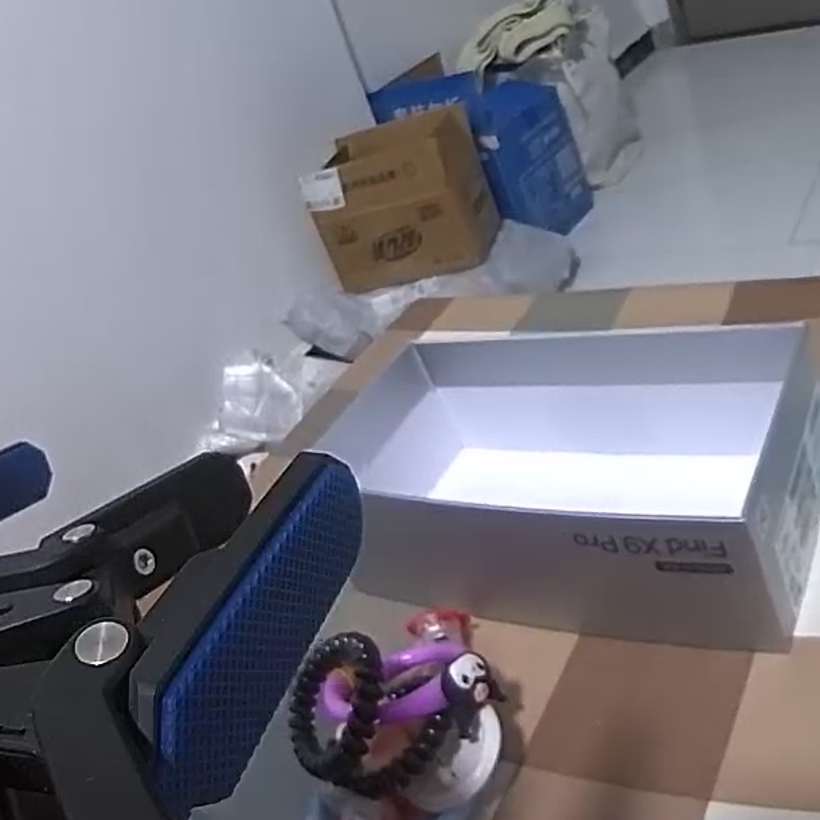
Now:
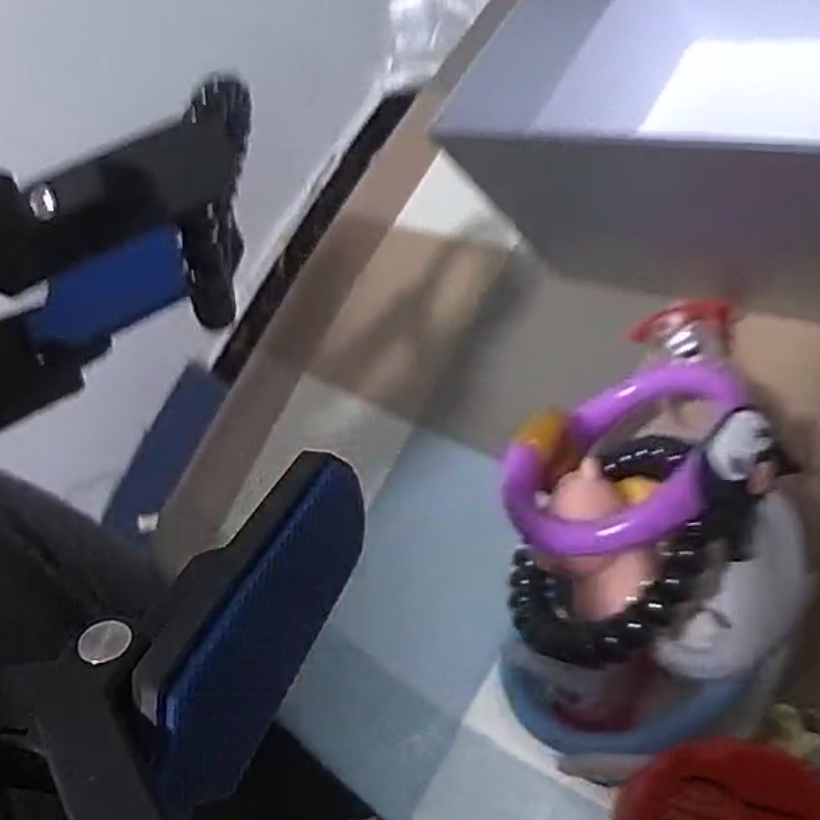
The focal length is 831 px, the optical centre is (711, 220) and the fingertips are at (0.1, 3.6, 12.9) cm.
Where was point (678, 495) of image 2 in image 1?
[425, 694]
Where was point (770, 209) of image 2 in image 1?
[487, 546]
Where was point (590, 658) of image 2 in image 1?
[366, 791]
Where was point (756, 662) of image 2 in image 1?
[473, 804]
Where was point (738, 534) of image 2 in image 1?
[465, 725]
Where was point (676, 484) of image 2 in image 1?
[425, 688]
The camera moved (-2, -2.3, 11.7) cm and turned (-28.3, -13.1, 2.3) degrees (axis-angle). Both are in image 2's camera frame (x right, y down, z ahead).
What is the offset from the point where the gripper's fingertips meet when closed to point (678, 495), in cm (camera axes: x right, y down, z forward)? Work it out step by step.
Same point in image 1: (425, 694)
Lens distortion: too large to triangulate
Estimated depth ~ 13.3 cm
Right of the camera ~ -0.5 cm
Down from the camera ~ 4.6 cm
Offset = (right, down, depth) - fingertips = (-0.5, 4.6, 13.3) - (0.1, 3.6, 12.9) = (-0.6, 1.0, 0.4) cm
Is that point where the fingertips would close? yes
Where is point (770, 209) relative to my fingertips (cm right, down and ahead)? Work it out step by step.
Same point in image 1: (487, 546)
Lens distortion: too large to triangulate
Estimated depth ~ 15.3 cm
Right of the camera = (x - centre x) * depth / focal length = (770 - 711) * 15.3 / 831 = 1.1 cm
Down from the camera = (y - centre y) * depth / focal length = (209 - 220) * 15.3 / 831 = -0.2 cm
Offset = (right, down, depth) - fingertips = (1.1, -0.2, 15.3) - (0.1, 3.6, 12.9) = (1.0, -3.8, 2.4) cm
Is that point where the fingertips would close? no
